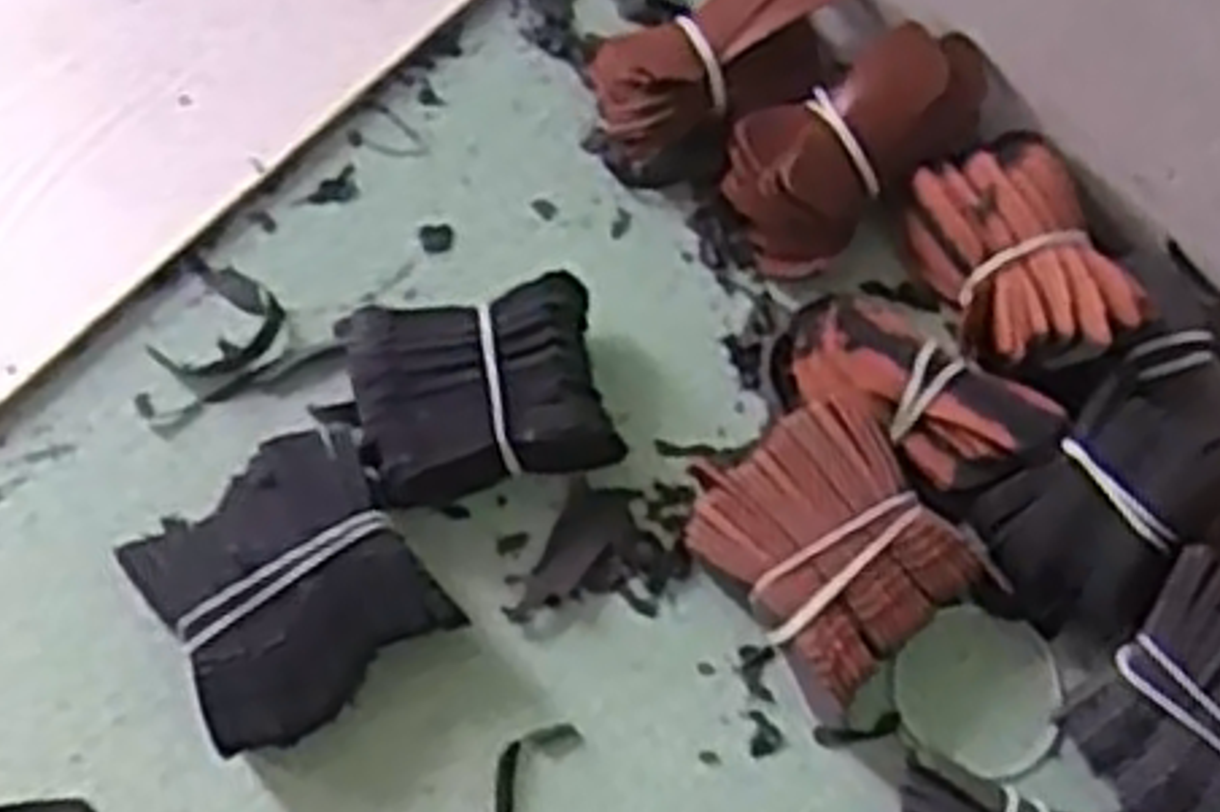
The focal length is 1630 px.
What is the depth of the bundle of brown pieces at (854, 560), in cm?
49.7
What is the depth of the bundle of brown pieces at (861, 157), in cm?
52.3
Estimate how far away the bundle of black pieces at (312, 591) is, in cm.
48.0
